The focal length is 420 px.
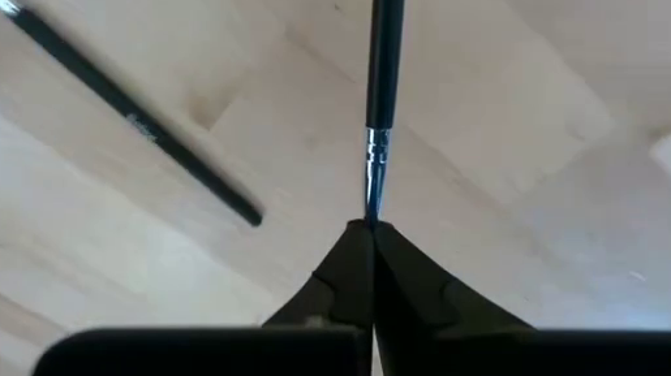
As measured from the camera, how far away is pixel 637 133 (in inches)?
5.49

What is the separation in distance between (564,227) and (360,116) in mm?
89

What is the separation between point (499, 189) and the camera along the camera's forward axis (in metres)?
0.15

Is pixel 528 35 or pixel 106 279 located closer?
pixel 528 35

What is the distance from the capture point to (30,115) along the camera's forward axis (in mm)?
152

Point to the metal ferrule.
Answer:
(373,171)

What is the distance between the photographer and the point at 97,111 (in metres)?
0.15

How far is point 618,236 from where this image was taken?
0.526ft

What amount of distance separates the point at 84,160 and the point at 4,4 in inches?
2.25

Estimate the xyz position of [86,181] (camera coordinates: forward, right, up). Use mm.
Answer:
(165, -98, 3)

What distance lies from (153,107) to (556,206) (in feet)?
0.49

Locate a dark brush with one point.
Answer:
(379, 55)

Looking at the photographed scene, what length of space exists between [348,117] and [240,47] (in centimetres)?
4.2

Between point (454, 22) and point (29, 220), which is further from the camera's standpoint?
point (29, 220)

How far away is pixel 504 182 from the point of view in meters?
0.15

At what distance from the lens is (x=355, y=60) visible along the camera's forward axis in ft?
0.44

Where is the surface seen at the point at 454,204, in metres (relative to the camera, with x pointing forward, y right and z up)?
(0.158, 0.044, -0.006)

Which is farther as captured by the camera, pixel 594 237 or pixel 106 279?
pixel 106 279

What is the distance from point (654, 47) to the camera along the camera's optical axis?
0.411 ft
